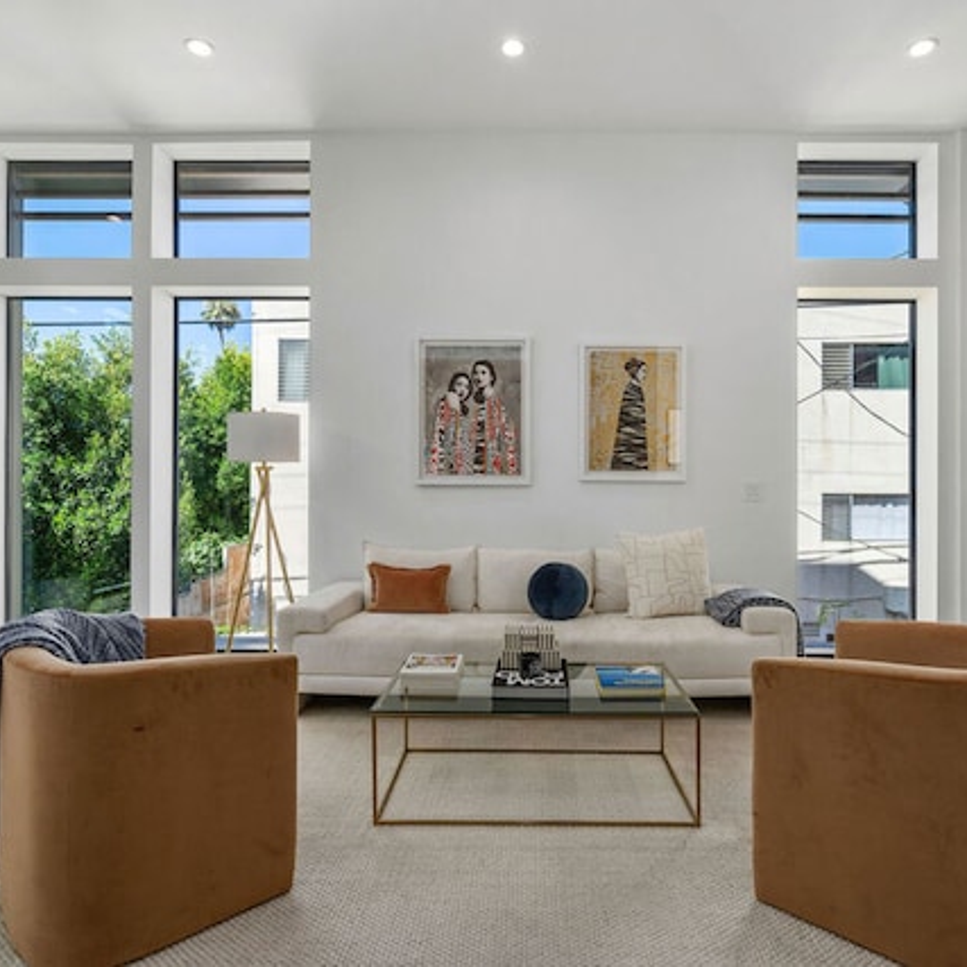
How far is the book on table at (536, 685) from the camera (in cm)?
276.8
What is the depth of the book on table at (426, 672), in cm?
282.6
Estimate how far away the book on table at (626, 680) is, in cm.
274.8
